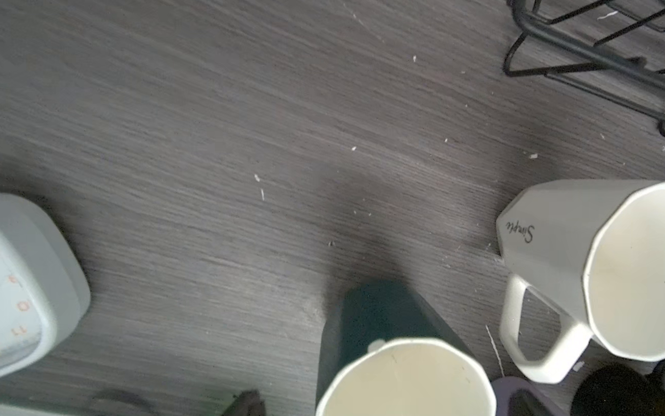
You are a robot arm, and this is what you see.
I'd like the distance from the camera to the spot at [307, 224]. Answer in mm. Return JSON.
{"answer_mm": 249}
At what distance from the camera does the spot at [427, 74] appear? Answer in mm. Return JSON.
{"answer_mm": 238}
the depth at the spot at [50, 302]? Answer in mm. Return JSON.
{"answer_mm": 214}
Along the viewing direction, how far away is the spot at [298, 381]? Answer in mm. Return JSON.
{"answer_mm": 262}
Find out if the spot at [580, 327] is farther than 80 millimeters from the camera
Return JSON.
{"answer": true}
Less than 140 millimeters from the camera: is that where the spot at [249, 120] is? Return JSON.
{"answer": false}
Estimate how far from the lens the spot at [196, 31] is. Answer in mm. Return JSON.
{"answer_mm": 233}
